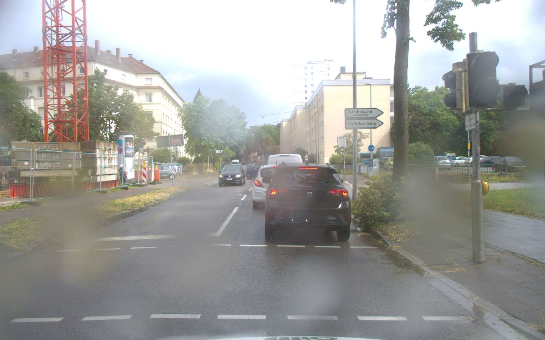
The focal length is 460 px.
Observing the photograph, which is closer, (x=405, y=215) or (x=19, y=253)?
(x=19, y=253)

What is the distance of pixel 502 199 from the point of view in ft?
48.7

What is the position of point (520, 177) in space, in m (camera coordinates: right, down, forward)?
(16.29, 0.64, 30.66)

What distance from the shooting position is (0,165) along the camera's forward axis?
48.1 meters

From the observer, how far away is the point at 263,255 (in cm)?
890

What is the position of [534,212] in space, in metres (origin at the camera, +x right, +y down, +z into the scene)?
(6.43, 1.08, 11.43)

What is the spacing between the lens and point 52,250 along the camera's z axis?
9095 mm

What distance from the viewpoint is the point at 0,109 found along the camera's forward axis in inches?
1678

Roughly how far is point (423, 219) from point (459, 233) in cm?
134

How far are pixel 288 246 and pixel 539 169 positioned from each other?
116ft

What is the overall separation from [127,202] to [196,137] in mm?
49002

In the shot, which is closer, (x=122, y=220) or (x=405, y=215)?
(x=405, y=215)

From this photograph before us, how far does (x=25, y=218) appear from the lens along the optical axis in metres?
13.0

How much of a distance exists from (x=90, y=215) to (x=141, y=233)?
10.6ft

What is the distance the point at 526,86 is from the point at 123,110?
37.7 meters

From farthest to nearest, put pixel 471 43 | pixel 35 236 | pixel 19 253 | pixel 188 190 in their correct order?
pixel 188 190 → pixel 35 236 → pixel 19 253 → pixel 471 43

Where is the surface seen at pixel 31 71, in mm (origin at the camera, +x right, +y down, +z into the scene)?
(-38079, -14134, 71062)

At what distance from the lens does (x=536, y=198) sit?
1418 centimetres

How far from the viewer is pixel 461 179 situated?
3080cm

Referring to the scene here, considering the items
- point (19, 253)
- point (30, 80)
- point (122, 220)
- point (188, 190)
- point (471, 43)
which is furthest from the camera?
point (30, 80)

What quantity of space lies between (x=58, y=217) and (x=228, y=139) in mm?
54582

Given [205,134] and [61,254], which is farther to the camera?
[205,134]

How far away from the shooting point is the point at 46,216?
41.8 feet
